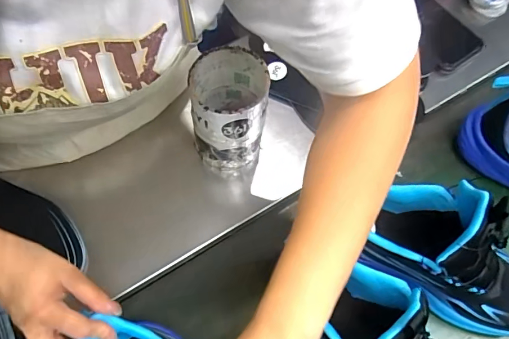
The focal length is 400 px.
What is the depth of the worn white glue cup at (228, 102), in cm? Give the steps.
Edge pixels: (232, 45), (218, 172)
True size ≈ 14.6 cm
Apparent size = √((232 − 218)² + (172 − 45)²) = 128 px
Distance from the camera = focal length × true size ÷ apparent size = 400 × 14.6 ÷ 128 = 45.6 cm
